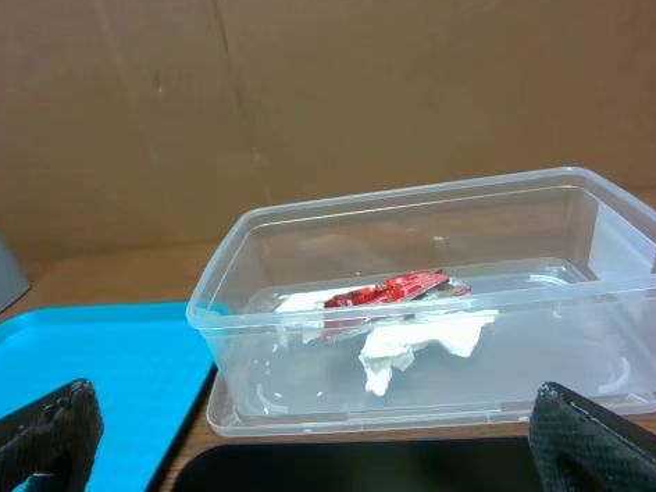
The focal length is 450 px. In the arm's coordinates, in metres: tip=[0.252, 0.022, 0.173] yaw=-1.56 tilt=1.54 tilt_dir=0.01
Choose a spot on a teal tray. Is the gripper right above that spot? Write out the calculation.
Teal tray: at (129, 346)
Going straight down, the gripper lands: below the picture
Gap right in the picture: about -0.222 m
Gap up in the picture: about 0.289 m
Picture right, in the arm's axes = (cos(yaw), sin(yaw)) = (cos(-1.56), sin(-1.56)) = (0.011, -1.000)
Picture up, in the arm's axes = (-sin(yaw), cos(yaw)) = (1.000, 0.011)
Move = gap right * picture right + gap up * picture up = -0.222 * (0.011, -1.000) + 0.289 * (1.000, 0.011) = (0.287, 0.225) m
Goal = tip + move = (0.252, 0.022) + (0.287, 0.225) = (0.539, 0.247) m
Length of the move = sqrt(0.287^2 + 0.225^2) = 0.365 m
Lined up (within 0.02 m)? 0.365 >= 0.02, so no
